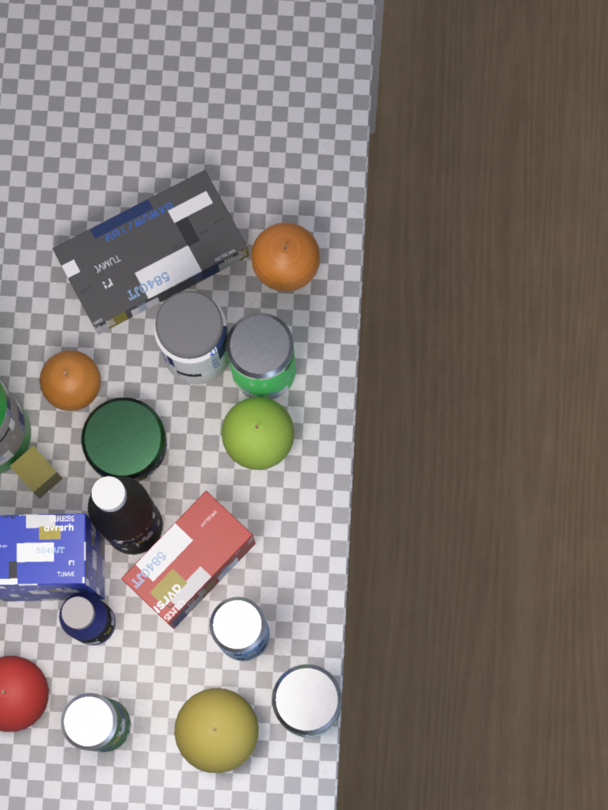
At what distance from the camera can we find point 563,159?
2.73m

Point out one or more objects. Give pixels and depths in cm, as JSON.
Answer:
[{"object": "bottle", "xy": [124, 514], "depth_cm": 181.4}]

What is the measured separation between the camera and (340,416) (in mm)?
2010

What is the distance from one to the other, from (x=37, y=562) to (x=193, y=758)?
249mm

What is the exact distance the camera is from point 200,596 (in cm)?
194.7

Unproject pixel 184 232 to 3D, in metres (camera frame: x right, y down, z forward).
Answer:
(-0.123, -0.178, 2.011)

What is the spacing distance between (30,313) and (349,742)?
842 millimetres

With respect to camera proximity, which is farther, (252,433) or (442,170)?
(442,170)

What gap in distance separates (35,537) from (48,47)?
57.1 centimetres

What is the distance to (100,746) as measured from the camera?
1.82m

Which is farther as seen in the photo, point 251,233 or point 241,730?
point 251,233

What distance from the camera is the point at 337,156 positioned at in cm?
206.3

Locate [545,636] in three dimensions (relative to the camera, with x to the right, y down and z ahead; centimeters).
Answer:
(32.2, 30.8, 260.4)

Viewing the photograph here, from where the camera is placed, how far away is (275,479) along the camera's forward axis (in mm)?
1999

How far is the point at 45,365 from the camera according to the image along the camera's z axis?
77.91 inches

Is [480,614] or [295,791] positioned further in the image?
[480,614]

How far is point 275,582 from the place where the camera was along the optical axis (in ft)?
6.49

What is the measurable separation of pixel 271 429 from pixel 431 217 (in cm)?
85.0
